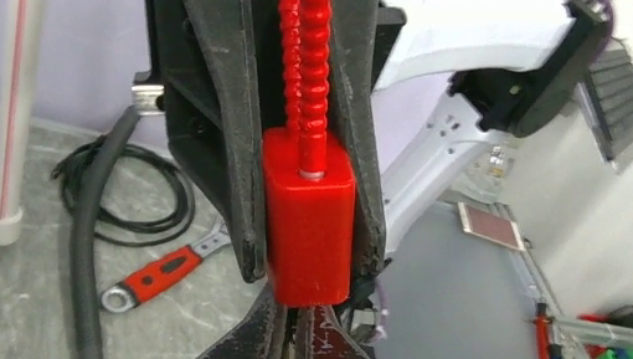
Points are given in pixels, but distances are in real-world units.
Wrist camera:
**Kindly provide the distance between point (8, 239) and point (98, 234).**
9.8 cm

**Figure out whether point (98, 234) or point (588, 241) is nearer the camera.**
point (98, 234)

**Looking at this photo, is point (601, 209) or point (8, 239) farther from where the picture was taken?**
point (601, 209)

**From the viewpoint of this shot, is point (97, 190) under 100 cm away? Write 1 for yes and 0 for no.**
1

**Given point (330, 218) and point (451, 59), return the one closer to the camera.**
point (330, 218)

